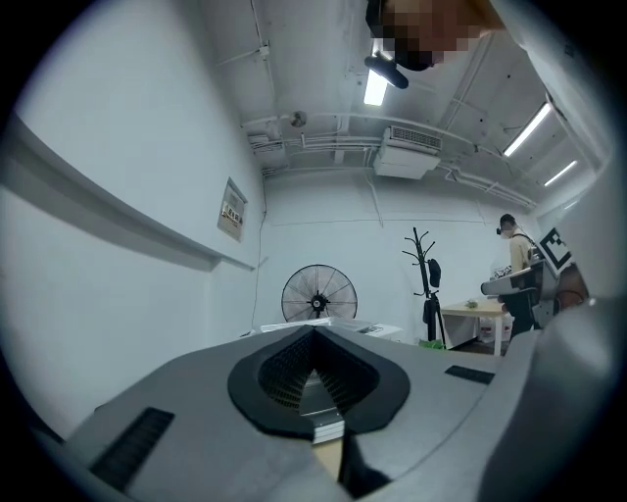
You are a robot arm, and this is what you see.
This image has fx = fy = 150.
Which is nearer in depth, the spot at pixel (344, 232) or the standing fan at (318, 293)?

standing fan at (318, 293)

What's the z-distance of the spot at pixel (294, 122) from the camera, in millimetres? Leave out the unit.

1349

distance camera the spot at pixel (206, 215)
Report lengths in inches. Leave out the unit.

39.6

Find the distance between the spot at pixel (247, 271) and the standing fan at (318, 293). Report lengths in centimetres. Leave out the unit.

93.1

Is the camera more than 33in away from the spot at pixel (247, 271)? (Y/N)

Y.

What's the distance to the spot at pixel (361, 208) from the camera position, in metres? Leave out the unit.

2.218

